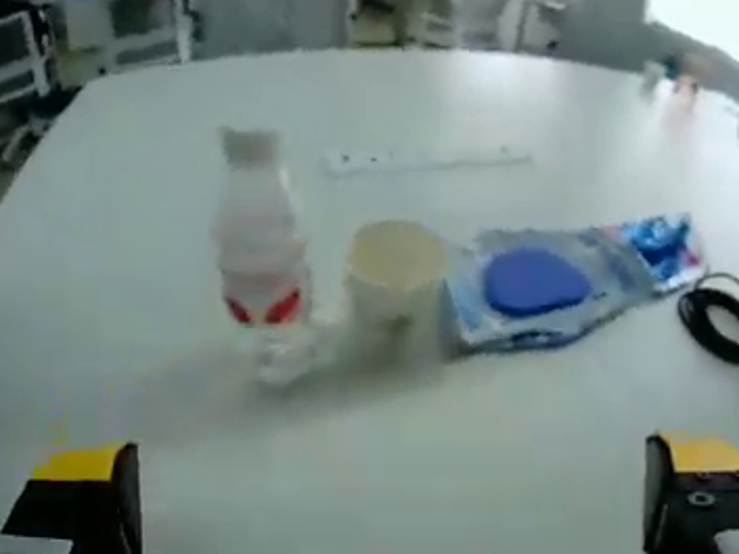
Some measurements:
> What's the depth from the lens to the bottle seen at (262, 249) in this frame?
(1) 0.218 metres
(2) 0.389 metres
1
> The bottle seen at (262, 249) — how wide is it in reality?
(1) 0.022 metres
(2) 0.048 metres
2
